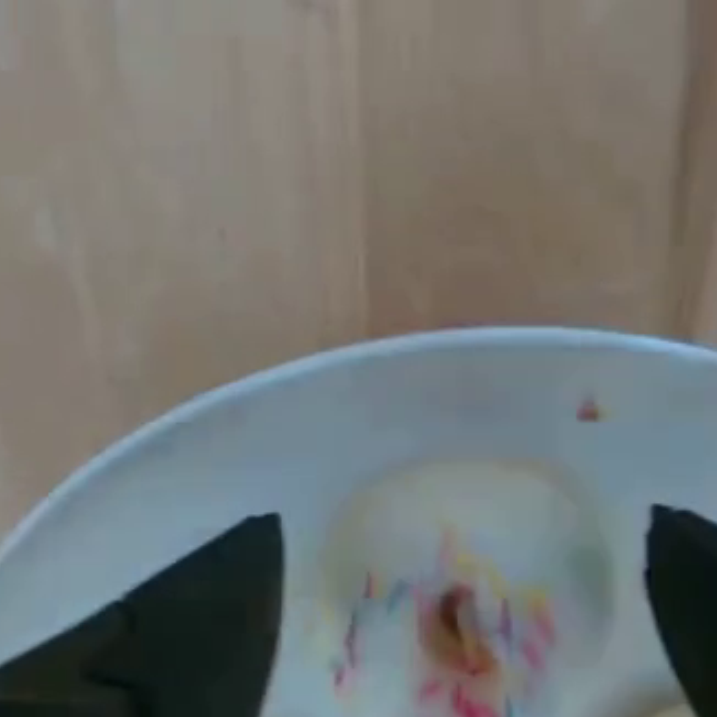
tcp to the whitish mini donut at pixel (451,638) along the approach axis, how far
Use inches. 0.3 inches
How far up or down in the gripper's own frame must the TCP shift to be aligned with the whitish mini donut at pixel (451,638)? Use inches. down 1.0 inches
